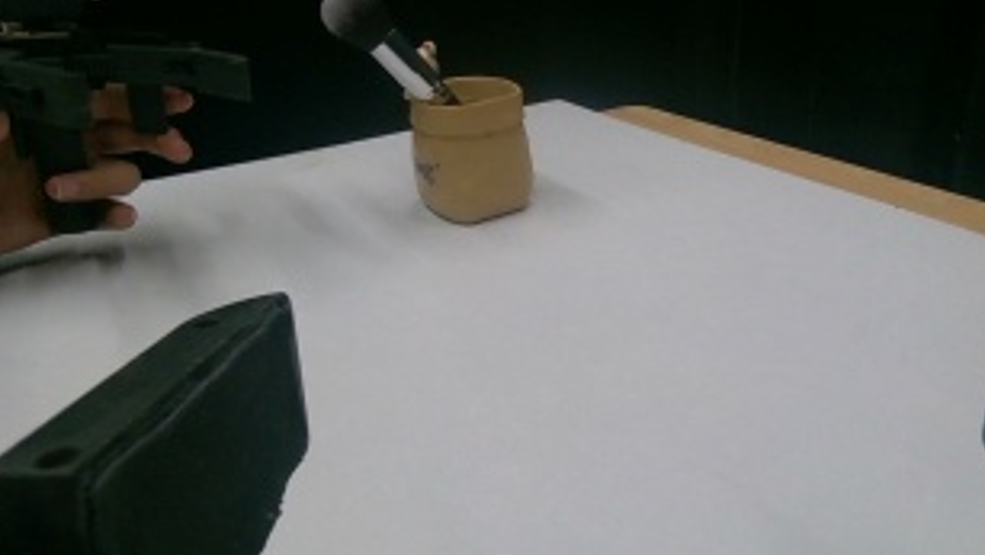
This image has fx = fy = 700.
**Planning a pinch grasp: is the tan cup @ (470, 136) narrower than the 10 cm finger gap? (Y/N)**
Y.

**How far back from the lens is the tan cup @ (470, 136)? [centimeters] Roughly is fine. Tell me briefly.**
42 cm or so.

